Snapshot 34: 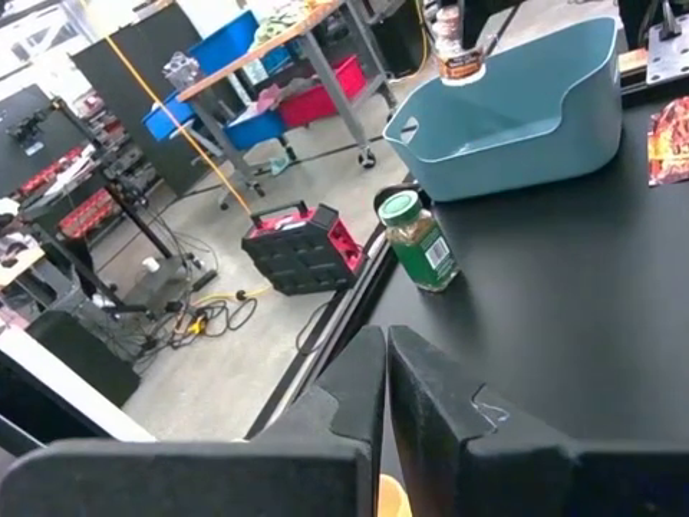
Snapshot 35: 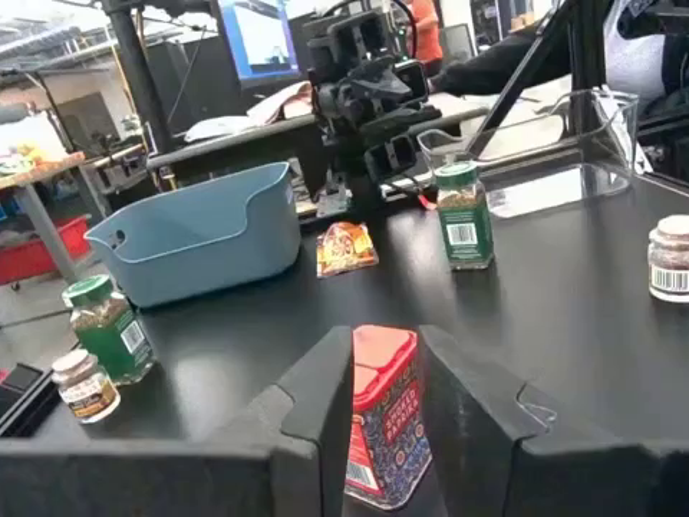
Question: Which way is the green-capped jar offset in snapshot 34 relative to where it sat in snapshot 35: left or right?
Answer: Right

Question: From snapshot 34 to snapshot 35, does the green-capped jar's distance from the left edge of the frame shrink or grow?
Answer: Shrink

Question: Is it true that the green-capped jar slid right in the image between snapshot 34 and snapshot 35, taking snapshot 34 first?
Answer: No

